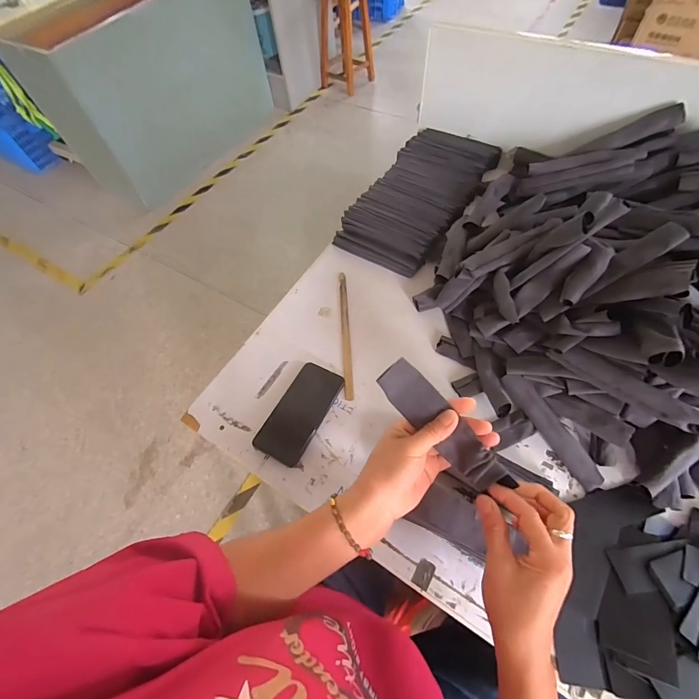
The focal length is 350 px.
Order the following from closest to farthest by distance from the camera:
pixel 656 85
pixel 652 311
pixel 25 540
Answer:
pixel 652 311 < pixel 656 85 < pixel 25 540

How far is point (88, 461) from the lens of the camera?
1.37 meters

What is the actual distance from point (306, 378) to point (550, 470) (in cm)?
39.8

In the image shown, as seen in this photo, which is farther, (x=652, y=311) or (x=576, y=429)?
(x=576, y=429)

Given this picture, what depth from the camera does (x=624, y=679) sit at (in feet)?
1.27

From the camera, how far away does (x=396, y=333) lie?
63.7 centimetres

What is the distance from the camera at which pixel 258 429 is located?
561 millimetres

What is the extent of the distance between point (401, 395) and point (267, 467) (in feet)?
0.90

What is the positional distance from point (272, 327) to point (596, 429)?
0.54 m

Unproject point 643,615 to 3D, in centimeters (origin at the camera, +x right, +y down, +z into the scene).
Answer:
(34.0, 30.8, 40.5)

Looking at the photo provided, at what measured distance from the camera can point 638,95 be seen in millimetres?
643

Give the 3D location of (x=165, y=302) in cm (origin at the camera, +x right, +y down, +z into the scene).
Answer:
(-93.5, -23.8, 178.2)

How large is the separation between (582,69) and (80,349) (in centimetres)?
209.2

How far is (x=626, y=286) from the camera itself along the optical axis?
457 millimetres

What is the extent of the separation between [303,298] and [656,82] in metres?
0.74

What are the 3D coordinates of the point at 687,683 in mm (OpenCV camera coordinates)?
(359, 356, 372)

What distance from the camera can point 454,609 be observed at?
0.44 metres

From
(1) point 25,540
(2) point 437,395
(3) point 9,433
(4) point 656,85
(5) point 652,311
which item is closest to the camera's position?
(2) point 437,395

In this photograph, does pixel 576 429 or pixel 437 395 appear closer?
pixel 437 395

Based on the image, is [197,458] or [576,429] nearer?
[576,429]

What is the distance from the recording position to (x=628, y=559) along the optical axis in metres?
0.44

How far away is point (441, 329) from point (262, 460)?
14.84 inches

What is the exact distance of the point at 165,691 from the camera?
19.0cm
